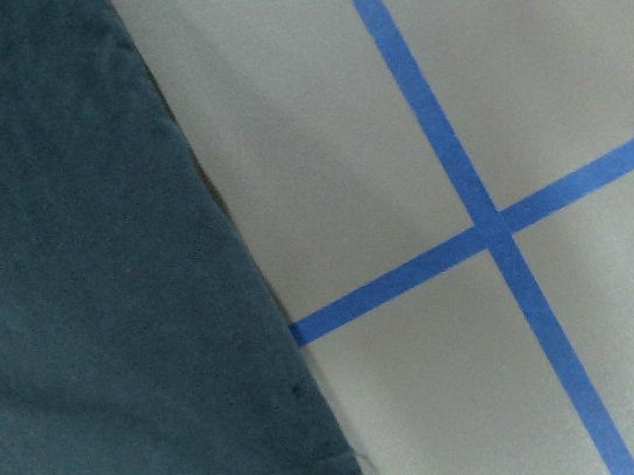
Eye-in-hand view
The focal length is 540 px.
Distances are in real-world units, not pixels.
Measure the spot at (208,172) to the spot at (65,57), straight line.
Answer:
~71 mm
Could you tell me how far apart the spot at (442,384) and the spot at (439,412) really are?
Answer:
~11 mm
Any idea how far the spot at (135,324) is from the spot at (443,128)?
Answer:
~142 mm
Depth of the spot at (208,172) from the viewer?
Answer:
~216 mm
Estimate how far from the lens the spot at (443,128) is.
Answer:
~205 mm
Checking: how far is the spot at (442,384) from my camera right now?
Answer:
~211 mm
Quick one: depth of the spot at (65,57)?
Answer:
~212 mm
